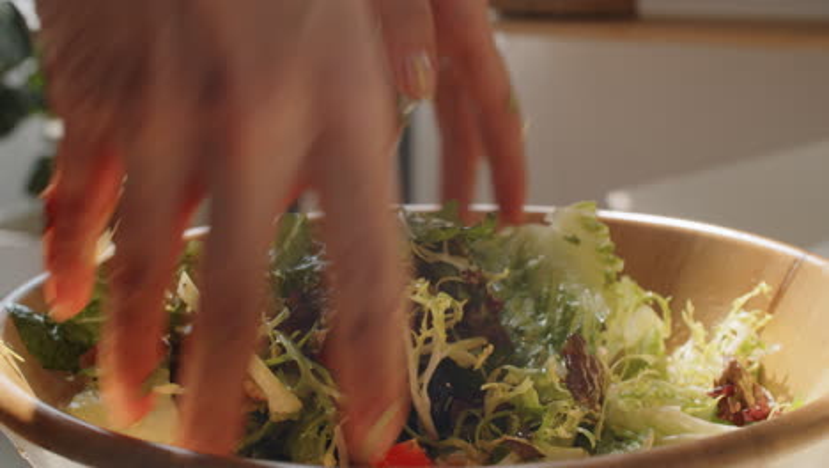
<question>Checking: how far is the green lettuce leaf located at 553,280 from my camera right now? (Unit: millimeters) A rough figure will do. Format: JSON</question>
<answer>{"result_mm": 458}</answer>
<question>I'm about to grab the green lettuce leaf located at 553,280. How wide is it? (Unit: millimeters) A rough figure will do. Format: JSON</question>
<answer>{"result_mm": 54}</answer>
